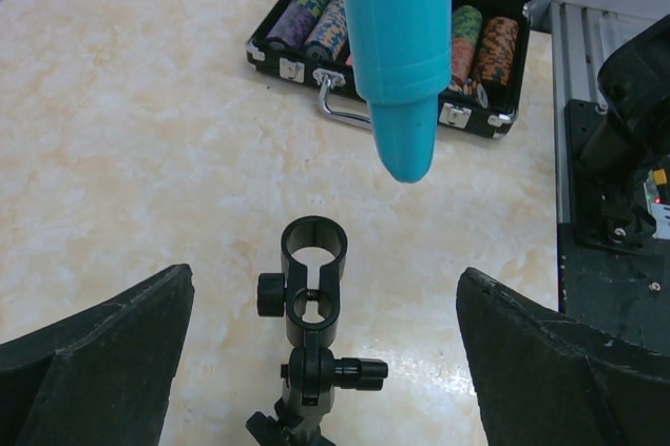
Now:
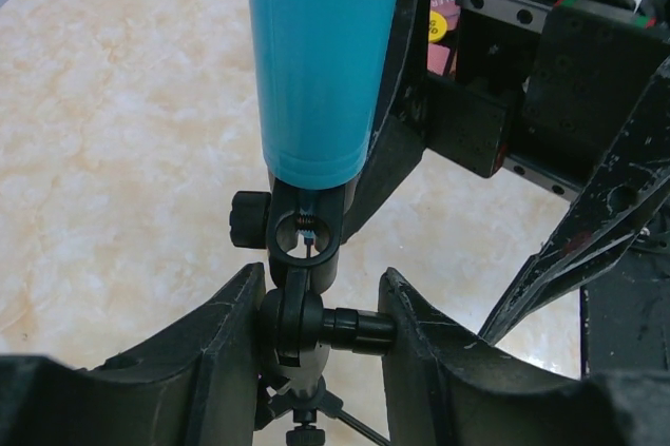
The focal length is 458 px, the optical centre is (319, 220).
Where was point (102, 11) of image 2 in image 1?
[90, 17]
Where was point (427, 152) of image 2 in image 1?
hidden
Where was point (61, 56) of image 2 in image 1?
[47, 58]
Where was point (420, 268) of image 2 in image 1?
[398, 266]
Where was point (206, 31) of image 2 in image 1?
[192, 38]
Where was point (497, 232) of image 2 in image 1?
[475, 232]
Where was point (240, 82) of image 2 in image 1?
[223, 86]
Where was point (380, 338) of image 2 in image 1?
on the gripper
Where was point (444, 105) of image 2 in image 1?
moved
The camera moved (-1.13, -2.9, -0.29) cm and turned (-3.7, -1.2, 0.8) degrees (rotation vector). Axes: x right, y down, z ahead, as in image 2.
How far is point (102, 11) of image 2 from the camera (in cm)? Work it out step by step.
Match in image 1: (90, 17)
Lens distortion: small
Without the rotation = (90, 17) rotated by (3.7, 1.2, -0.8) degrees = (92, -14)
Shift in y = -14 − 11 = -25 px
Pixels from centre = -14 − 220 = -234 px
Depth = (focal length × move down − pixels from centre × move ahead) ÷ shift = (458 × (-2.9) − (-234) × (-0.29)) ÷ (-25) = (-1328.2 − 67.86) ÷ (-25) = -1396.06 ÷ (-25) = 55.8 cm
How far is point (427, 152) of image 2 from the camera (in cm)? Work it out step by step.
Match in image 1: hidden, so can't triangulate
Depth ≈ 46.8 cm
